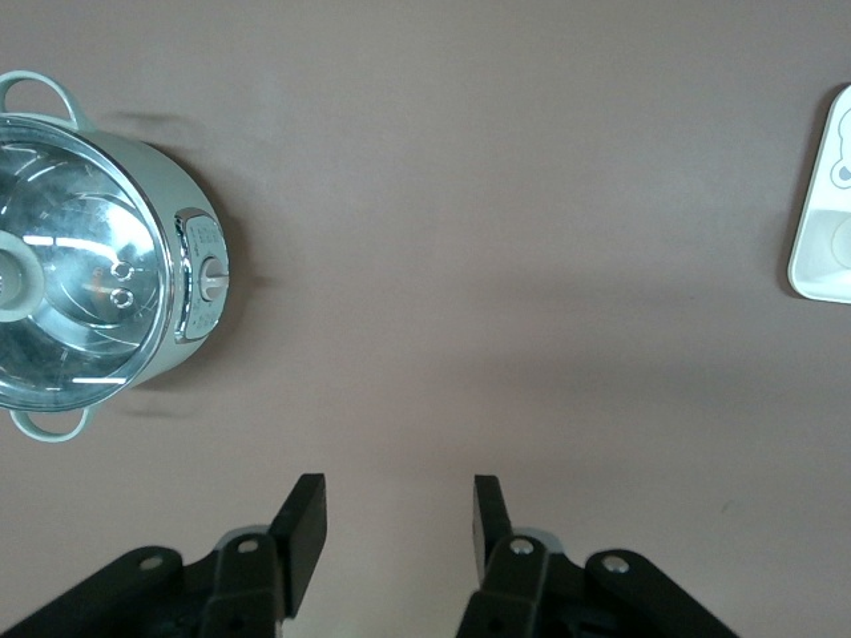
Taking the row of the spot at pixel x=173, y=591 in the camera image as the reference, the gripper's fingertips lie above it.
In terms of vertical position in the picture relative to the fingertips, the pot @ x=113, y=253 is further up.
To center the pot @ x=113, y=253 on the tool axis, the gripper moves 11.3 in to the left and 4.0 in up.
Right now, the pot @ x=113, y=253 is 17.6 in from the gripper tips.
